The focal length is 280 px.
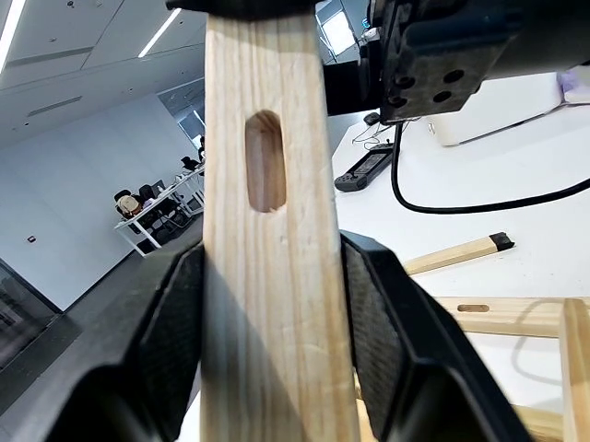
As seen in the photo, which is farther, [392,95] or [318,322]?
[392,95]

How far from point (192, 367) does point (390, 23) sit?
128 mm

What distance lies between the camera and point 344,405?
7.2 cm

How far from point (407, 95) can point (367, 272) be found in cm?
7.6

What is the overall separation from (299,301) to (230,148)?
2.09 inches

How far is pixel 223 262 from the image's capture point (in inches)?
3.18

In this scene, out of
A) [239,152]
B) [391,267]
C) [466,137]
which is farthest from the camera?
[466,137]

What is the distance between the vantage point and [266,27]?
100 mm

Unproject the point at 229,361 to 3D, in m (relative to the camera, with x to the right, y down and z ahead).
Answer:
(-0.016, 0.035, 0.075)

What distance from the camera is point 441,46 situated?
0.277 feet

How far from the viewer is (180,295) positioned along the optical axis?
0.066 m

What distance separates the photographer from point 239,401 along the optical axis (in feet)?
0.238

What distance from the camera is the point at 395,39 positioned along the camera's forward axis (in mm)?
95

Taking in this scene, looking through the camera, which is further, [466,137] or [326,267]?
[466,137]

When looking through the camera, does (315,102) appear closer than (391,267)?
No

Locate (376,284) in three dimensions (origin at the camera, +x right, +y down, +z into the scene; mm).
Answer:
(20, 12, 63)

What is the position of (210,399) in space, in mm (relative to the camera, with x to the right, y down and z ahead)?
(-21, 44, 73)

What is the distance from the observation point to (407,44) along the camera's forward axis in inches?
3.37

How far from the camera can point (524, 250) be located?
37.8 centimetres

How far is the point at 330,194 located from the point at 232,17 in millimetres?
76

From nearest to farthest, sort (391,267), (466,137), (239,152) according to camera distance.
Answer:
(391,267) < (239,152) < (466,137)

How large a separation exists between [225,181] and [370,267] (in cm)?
5.1

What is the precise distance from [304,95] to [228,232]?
0.173 ft
